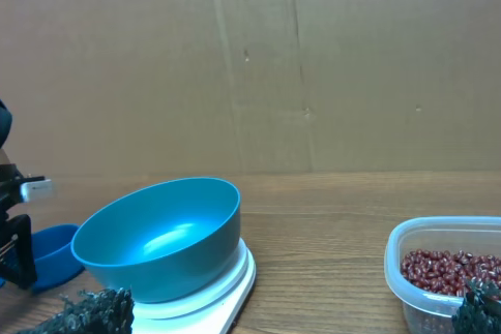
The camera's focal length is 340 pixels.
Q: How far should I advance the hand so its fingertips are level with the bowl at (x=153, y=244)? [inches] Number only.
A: 10.4
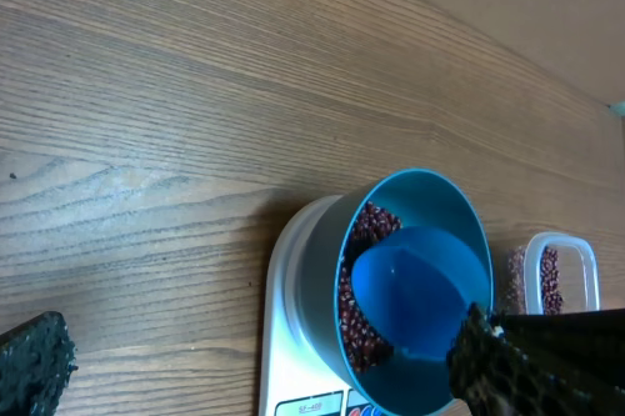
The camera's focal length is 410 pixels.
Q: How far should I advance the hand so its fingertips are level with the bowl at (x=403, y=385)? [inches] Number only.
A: 5.3
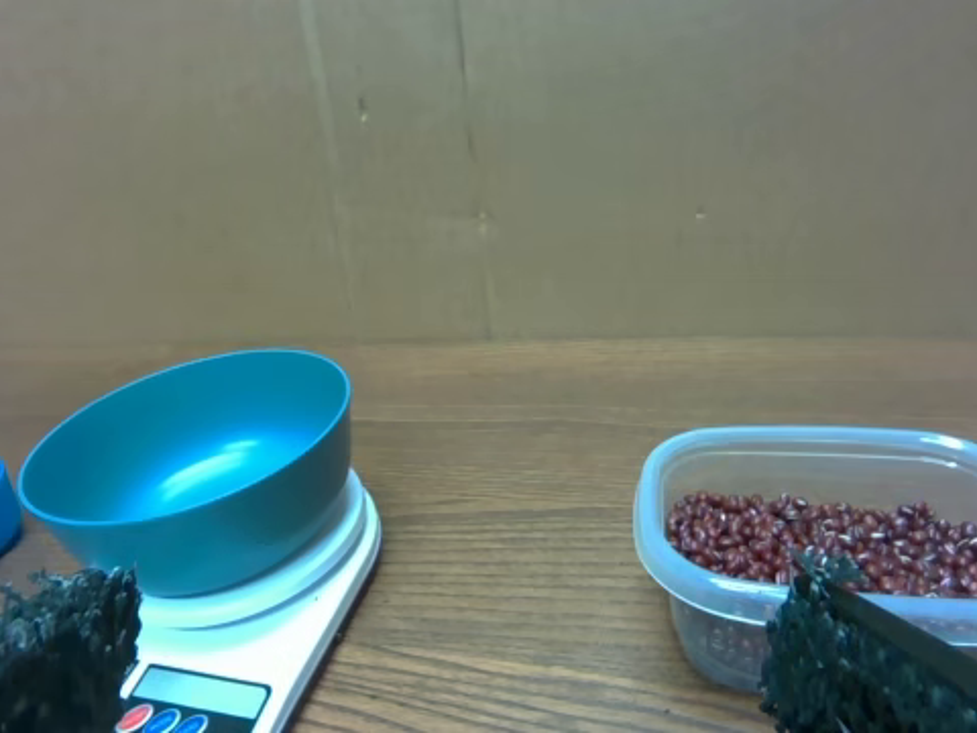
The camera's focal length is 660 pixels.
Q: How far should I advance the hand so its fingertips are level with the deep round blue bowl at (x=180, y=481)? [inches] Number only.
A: 10.3
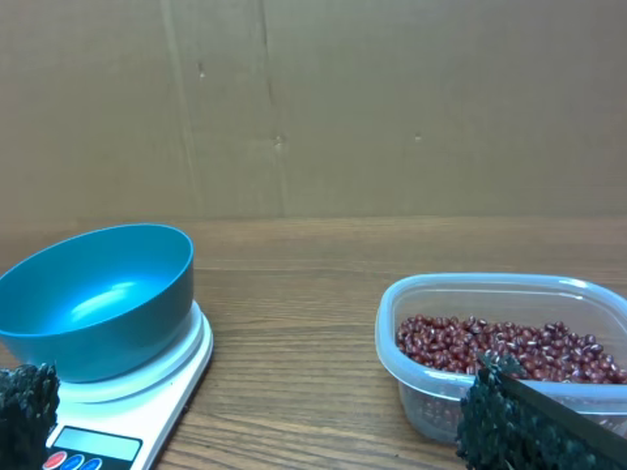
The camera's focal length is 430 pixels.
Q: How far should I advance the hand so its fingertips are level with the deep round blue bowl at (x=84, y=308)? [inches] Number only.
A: 10.3
